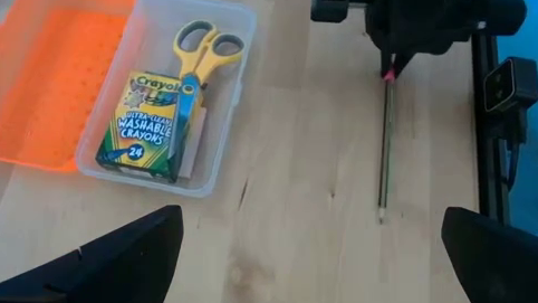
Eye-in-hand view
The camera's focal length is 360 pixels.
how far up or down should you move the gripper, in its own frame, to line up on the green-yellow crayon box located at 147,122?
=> 2.2 cm down
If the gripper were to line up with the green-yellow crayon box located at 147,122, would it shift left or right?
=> left
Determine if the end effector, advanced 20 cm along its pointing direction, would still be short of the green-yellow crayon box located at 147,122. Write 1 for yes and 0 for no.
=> 1
